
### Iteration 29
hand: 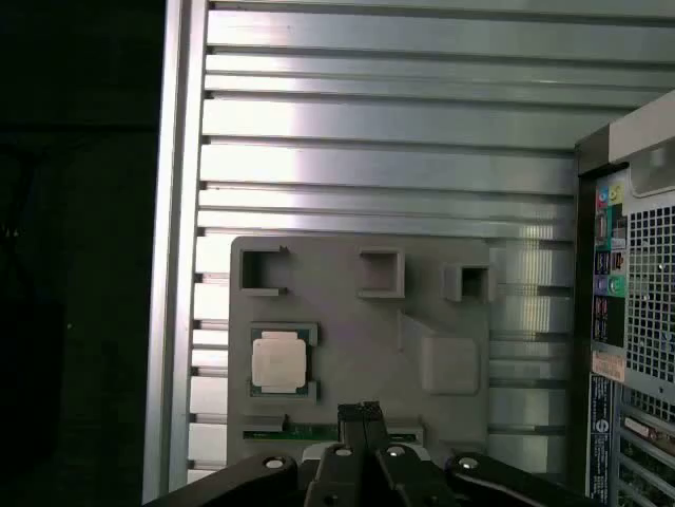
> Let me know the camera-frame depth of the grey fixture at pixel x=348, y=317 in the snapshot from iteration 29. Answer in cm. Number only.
35.1
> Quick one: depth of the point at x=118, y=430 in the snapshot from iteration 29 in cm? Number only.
118.2

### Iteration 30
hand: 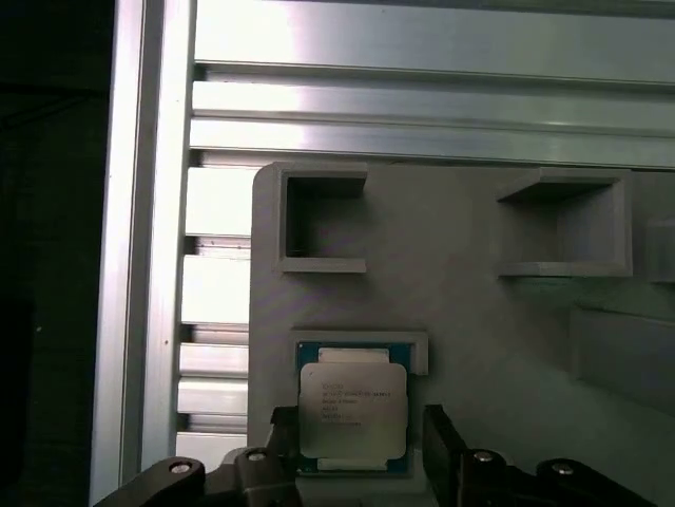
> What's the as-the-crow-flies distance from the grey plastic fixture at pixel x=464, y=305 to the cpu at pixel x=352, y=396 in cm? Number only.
6.3
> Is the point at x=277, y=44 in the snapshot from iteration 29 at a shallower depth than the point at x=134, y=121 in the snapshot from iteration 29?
Yep
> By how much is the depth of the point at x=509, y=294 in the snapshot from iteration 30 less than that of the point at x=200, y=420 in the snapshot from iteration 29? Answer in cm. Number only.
17.5
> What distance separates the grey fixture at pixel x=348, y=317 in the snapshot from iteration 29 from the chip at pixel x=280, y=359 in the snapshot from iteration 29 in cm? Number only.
6.6
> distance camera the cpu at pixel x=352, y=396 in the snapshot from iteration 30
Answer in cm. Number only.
16.7
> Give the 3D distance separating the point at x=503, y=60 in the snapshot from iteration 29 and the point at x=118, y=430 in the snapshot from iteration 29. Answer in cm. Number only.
130.3
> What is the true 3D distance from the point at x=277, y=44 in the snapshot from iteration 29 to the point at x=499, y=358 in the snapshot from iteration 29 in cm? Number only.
33.2
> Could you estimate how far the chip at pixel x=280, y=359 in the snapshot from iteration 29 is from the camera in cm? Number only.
33.6
